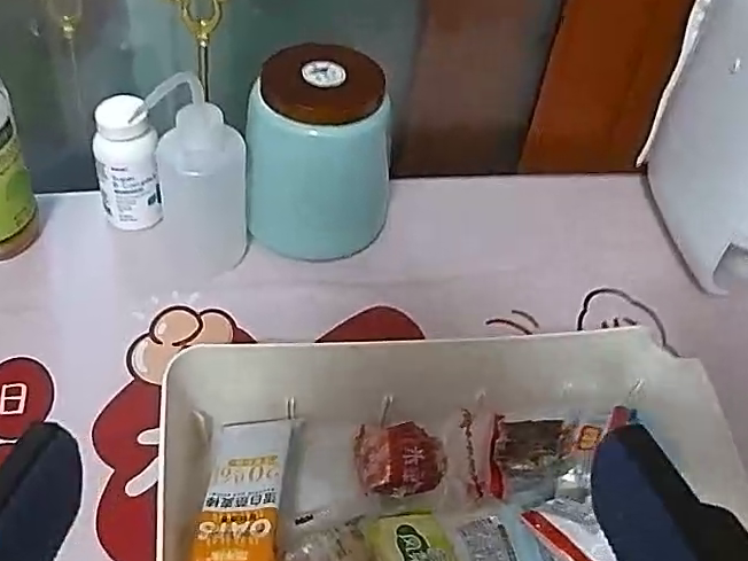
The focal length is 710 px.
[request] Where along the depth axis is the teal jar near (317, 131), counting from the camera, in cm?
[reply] It's about 45.3 centimetres away.
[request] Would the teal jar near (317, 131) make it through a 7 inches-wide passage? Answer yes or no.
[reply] Yes
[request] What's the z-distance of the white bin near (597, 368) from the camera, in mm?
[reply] I'd estimate 419 millimetres.
